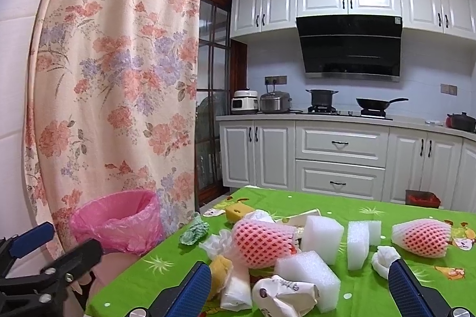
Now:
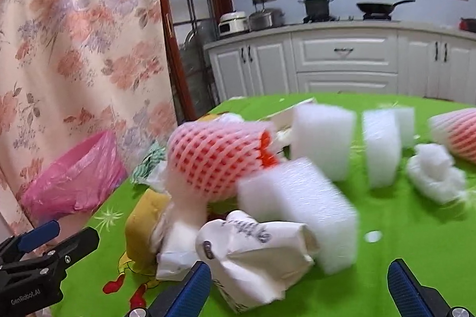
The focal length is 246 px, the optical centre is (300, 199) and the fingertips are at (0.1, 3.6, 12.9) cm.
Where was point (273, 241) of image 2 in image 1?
[300, 290]
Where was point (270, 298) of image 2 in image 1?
out of view
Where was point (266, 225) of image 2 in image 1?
[296, 283]
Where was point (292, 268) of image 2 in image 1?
[306, 305]
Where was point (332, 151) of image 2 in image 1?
[328, 247]
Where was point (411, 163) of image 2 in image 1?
[374, 257]
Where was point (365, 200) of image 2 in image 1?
[345, 277]
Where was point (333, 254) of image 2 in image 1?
[326, 302]
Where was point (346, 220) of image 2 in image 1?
[334, 284]
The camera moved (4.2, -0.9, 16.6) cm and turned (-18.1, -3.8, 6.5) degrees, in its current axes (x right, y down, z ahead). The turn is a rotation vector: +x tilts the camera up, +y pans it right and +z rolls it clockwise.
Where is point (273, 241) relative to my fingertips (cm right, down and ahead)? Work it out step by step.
Match in image 1: (300, 290)
Lens distortion: small
With the camera's turn undone = (300, 290) rotated by (18.1, 3.8, -6.5) degrees = (321, 207)
Shift in x = 321 - 273 = 48 px
Pixels from centre = 321 - 300 = 21 px
Depth = (focal length * move right - pixels from centre * move ahead) / shift = (246 * 4.2 - 21 * 16.6) / 48 = (1033.2 - 348.6) / 48 = 684.6 / 48 = 14.3 cm
Right of the camera = (x - centre x) * depth / focal length = (273 - 300) * 14.3 / 246 = -1.6 cm
Down from the camera = (y - centre y) * depth / focal length = (241 - 199) * 14.3 / 246 = 2.4 cm
Offset = (right, down, depth) - fingertips = (-1.6, 2.4, 14.3) - (0.1, 3.6, 12.9) = (-1.7, -1.2, 1.4) cm
Would closing now pinch that exact spot? no
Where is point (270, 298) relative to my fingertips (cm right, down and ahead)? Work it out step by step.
Match in image 1: out of view, so can't triangulate
Depth by eye ≈ 13.9 cm
Right of the camera ≈ -1.8 cm
Down from the camera ≈ 6.0 cm
Offset = (right, down, depth) - fingertips = (-1.8, 6.0, 13.9) - (0.1, 3.6, 12.9) = (-1.9, 2.4, 1.0) cm
Would closing now pinch that exact spot? no
